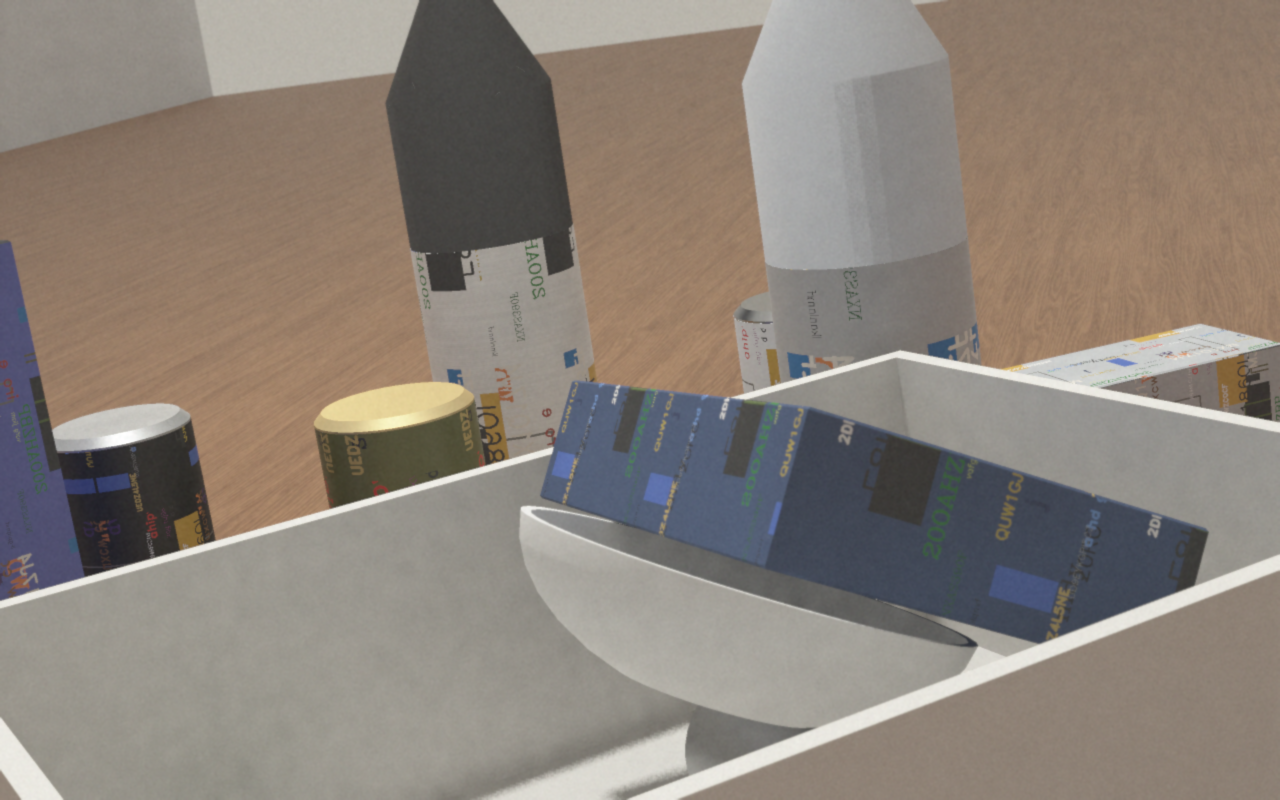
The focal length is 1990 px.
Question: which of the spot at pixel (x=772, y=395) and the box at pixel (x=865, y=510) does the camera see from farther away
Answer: The spot at pixel (x=772, y=395)

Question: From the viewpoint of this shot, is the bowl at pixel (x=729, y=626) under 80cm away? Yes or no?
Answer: Yes

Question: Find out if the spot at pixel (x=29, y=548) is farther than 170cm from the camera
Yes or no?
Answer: No

